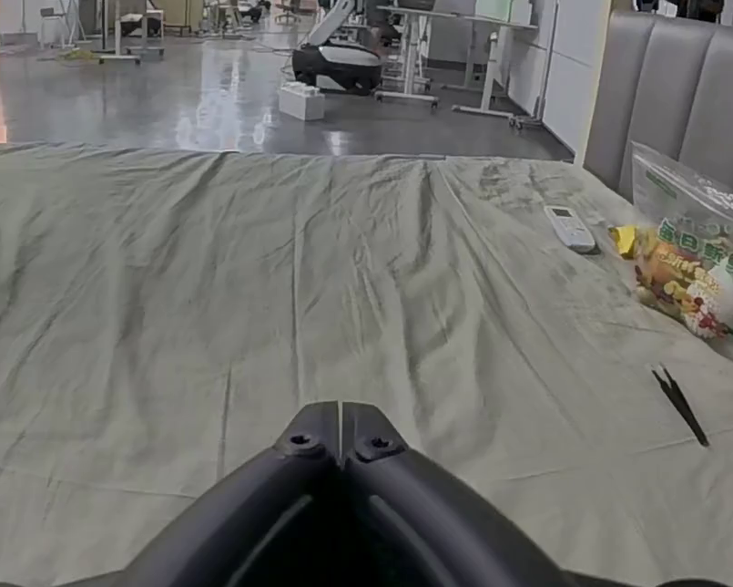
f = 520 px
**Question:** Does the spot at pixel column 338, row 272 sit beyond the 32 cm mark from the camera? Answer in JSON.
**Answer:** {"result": true}

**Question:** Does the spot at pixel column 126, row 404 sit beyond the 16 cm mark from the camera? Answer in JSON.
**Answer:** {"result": true}

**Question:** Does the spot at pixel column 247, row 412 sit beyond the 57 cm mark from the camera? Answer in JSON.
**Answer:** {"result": false}

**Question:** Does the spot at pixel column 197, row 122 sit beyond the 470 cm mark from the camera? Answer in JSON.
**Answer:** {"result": false}

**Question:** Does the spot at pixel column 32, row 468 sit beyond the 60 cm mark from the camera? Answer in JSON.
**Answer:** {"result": false}

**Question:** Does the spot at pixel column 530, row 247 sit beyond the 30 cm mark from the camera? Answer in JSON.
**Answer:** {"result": true}

